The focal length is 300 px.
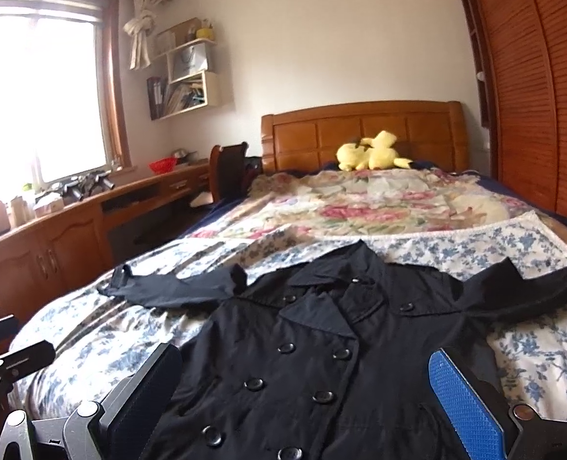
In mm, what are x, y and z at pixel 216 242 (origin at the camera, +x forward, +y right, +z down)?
(1004, -229, 41)

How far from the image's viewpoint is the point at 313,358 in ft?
1.25

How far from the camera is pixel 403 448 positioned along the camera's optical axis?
20.1 cm

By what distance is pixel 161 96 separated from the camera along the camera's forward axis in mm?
2109

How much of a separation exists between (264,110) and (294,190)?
0.88 meters

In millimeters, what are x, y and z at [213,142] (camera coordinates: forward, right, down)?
(2360, -580, -725)

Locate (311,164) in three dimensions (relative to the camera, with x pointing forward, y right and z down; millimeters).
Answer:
(2049, 191, -457)

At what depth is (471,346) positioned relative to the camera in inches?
12.78

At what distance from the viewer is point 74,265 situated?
110.3 centimetres

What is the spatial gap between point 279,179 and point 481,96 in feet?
5.12

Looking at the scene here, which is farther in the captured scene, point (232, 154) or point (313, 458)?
point (232, 154)

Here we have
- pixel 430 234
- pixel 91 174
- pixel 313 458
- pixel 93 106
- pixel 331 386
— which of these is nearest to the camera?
pixel 313 458

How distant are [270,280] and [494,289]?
43.5 centimetres

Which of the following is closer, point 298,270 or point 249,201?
point 298,270

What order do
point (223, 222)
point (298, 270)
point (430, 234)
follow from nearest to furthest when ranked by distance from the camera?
point (298, 270) → point (430, 234) → point (223, 222)

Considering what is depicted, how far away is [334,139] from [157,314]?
1.73m

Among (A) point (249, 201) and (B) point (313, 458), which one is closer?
(B) point (313, 458)

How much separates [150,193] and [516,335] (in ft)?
5.98

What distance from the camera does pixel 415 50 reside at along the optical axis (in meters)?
1.70

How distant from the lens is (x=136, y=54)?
172.7 centimetres

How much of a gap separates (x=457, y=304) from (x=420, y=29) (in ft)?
6.91

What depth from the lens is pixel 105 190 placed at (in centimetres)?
146.0

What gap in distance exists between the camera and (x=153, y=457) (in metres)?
0.23
